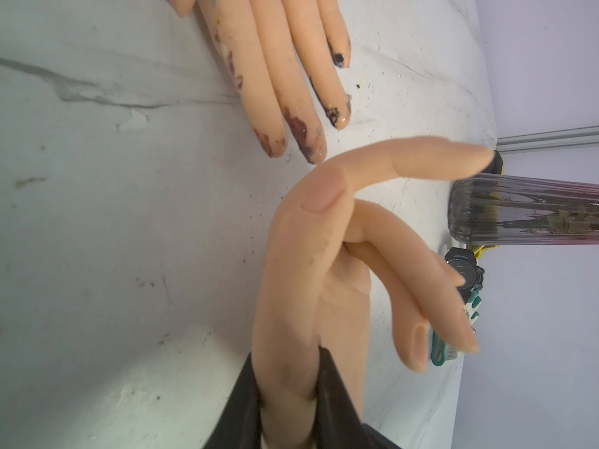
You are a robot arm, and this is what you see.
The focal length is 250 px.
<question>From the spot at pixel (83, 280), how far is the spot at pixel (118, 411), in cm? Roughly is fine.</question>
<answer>5</answer>
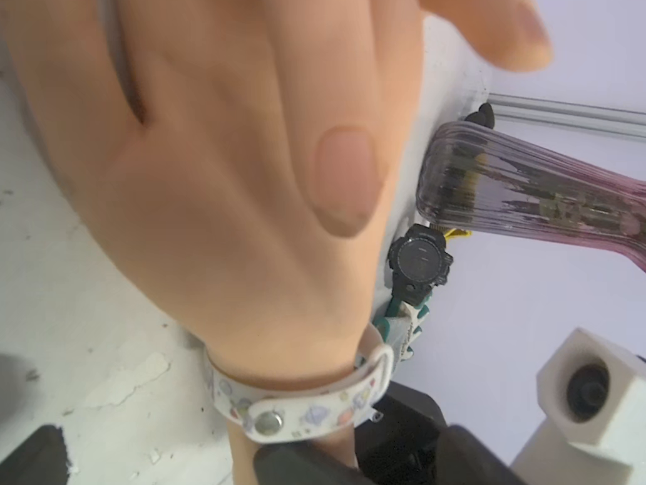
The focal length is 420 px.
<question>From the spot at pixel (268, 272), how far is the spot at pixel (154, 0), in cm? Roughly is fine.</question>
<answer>6</answer>
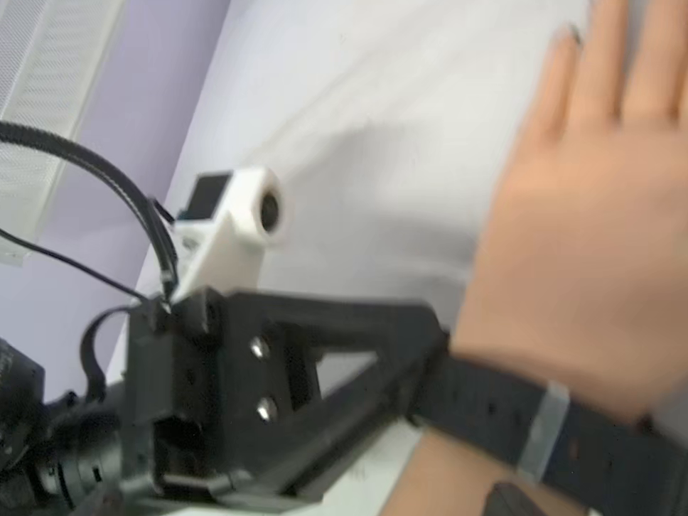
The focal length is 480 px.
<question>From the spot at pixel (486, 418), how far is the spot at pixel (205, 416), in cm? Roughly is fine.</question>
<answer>9</answer>
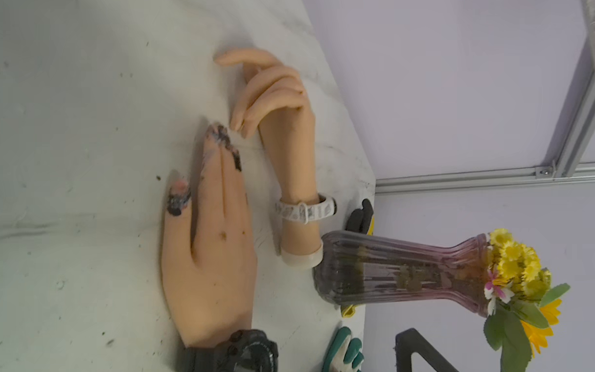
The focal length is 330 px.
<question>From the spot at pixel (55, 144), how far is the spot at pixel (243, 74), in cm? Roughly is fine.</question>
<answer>20</answer>
